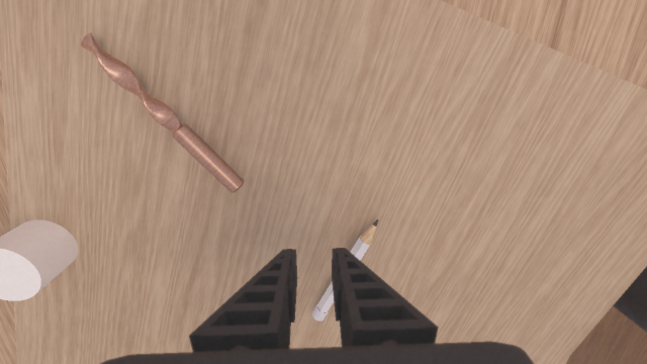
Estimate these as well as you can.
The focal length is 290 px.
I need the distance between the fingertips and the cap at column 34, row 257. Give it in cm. 14.7 cm
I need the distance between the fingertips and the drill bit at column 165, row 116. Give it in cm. 10.3 cm
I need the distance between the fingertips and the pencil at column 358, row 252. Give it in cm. 6.6 cm
